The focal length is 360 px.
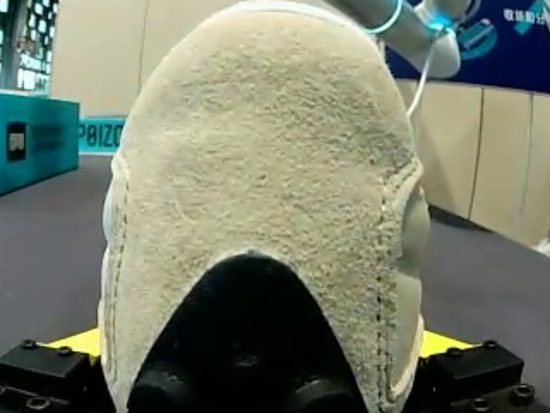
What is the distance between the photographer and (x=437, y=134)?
2.161m

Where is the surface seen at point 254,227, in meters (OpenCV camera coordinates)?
(-0.003, 0.003, 0.058)

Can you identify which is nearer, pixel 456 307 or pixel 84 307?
pixel 84 307

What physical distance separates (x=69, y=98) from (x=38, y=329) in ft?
8.891

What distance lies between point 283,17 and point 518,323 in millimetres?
219

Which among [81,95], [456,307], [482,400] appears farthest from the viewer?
[81,95]

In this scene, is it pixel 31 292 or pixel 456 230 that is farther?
pixel 456 230

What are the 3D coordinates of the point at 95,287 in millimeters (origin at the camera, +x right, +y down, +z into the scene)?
(-112, 52, 203)

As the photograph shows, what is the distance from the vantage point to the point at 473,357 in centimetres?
7.3

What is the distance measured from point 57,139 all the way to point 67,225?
0.345 metres

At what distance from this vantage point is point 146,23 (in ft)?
7.181

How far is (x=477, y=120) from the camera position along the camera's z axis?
2.148 meters

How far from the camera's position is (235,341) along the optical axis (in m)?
0.051

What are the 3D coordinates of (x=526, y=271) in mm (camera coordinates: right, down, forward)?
(224, 61, 263)

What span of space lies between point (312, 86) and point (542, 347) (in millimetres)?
197

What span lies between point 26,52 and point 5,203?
23.606ft

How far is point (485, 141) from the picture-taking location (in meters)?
2.170

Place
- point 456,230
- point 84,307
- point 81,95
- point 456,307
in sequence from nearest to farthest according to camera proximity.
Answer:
point 84,307 → point 456,307 → point 456,230 → point 81,95

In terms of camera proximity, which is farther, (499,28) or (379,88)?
(499,28)

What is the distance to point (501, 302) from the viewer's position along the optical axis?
0.683ft

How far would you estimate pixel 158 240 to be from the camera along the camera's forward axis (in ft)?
0.194

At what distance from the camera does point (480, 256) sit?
30.1 cm

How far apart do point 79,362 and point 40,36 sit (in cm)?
785.2
